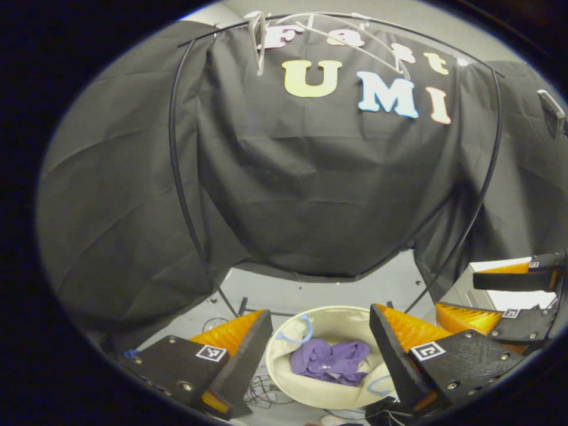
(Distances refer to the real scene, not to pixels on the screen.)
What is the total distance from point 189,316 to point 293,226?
3.204 ft

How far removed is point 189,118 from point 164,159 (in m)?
0.303

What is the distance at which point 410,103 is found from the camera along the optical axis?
25.86 inches

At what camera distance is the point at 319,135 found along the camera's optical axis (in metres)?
0.796

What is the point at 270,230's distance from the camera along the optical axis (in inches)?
42.32

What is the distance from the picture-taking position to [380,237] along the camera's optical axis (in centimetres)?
103.0

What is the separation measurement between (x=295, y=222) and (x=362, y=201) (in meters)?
0.373

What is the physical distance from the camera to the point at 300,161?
86.0 cm

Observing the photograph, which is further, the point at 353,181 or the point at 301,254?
the point at 301,254

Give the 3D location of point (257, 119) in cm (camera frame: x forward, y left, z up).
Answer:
(84.2, 15.2, 52.6)

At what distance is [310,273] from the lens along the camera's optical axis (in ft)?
3.991

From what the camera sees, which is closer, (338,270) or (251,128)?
(251,128)

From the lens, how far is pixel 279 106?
2.623ft

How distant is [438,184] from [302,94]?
912mm

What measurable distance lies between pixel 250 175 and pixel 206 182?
0.914ft

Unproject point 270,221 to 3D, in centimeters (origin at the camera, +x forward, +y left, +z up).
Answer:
(104.2, 7.6, -5.2)

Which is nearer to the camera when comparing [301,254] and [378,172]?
[378,172]

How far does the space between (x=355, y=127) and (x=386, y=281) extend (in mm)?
1185

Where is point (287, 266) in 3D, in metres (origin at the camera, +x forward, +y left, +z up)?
(1.193, -0.016, -0.390)

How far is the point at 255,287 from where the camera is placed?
45.70 inches

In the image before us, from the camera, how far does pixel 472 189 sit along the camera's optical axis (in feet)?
2.252
